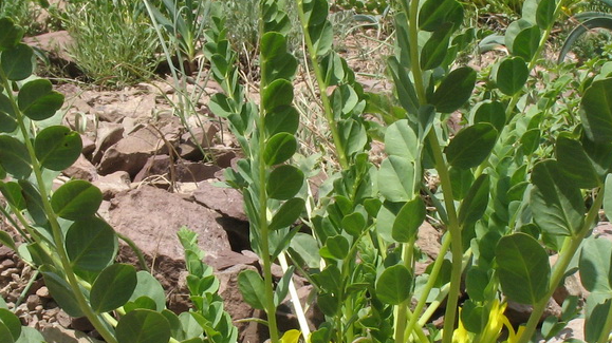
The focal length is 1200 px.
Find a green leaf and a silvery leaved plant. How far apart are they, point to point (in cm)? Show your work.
Green leaf: pixel (555, 199), depth ≈ 47.4 cm
Silvery leaved plant: pixel (391, 195), depth ≈ 50.4 cm
Offset across the image ≈ 6.3 cm
Depth offset = 50.4 - 47.4 = 3.0 cm
Straight-line distance = √(offset across the image² + depth offset²) = √(6.3² + 3.0²) = 7.0 cm
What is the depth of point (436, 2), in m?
0.443
